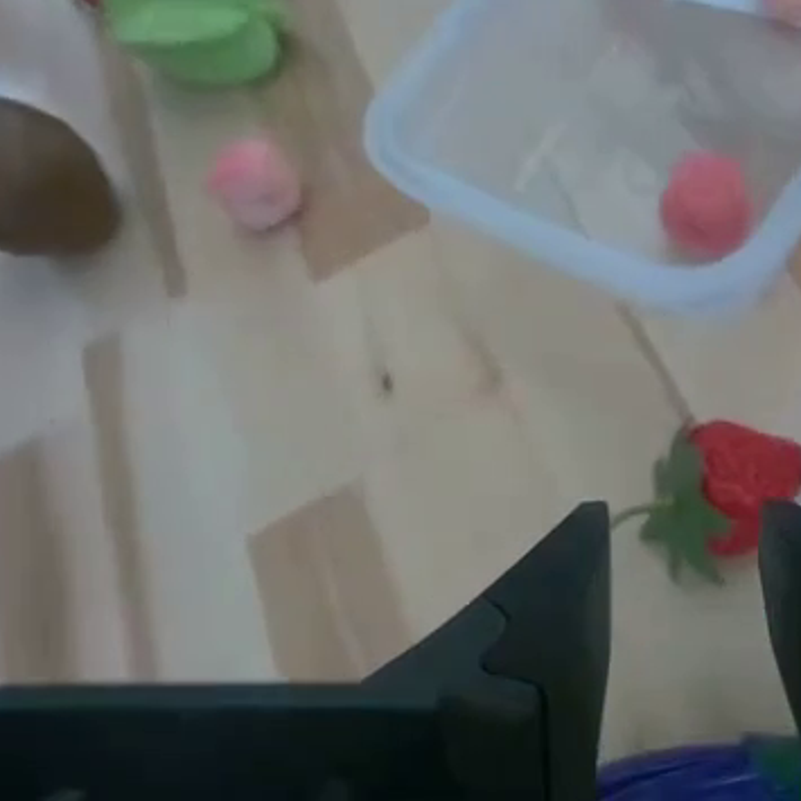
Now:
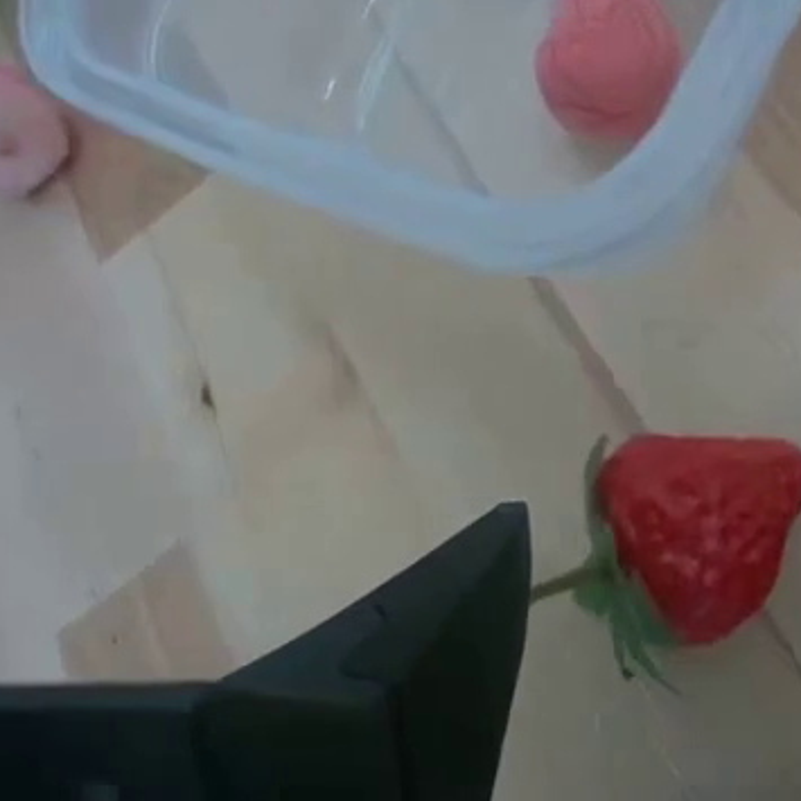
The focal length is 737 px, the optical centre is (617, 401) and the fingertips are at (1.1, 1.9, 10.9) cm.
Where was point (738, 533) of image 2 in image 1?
[767, 488]
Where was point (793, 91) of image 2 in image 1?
out of view
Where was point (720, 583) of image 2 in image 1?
[754, 515]
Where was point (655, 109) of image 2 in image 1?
[733, 235]
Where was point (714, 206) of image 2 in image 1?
[762, 301]
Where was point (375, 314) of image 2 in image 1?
[521, 339]
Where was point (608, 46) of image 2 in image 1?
[708, 197]
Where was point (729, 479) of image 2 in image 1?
[761, 449]
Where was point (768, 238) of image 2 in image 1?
[793, 321]
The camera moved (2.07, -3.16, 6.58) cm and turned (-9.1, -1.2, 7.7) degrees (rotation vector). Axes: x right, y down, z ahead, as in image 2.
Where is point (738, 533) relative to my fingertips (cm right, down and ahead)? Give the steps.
In image 1: (767, 488)
Lens distortion: small
Without the rotation = (767, 488) rotated by (9.1, 1.2, -7.7) degrees = (785, 349)
Shift in y = 349 − 533 = -184 px
Pixels from centre = 349 − 401 = -52 px
Depth = (focal length × move down − pixels from centre × move ahead) / shift = (737 × (-3.16) − (-52) × 6.58) / (-184) = (-2328.92 − (-342.16)) / (-184) = -1986.76 / (-184) = 10.8 cm
Right of the camera = (x − centre x) × depth / focal length = (738 − 617) × 10.8 / 737 = 1.8 cm
Down from the camera = (y − centre y) × depth / focal length = (533 − 401) × 10.8 / 737 = 1.9 cm
From the fingertips = (right, down, depth) − fingertips = (1.8, 1.9, 10.8) − (1.1, 1.9, 10.9) = (0.7, 0.0, -0.1) cm
Is that point where the fingertips would close? yes
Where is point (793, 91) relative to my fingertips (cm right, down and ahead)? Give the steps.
In image 1: out of view, so can't triangulate
Depth by eye ≈ 13.5 cm
Right of the camera = (x − centre x) × depth / focal length = (793 − 617) × 13.5 / 737 = 3.2 cm
Down from the camera = (y − centre y) × depth / focal length = (91 − 401) × 13.5 / 737 = -5.7 cm
From the fingertips = (right, down, depth) − fingertips = (3.2, -5.7, 13.5) − (1.1, 1.9, 10.9) = (2.1, -7.6, 2.6) cm
Is that point where the fingertips would close? no
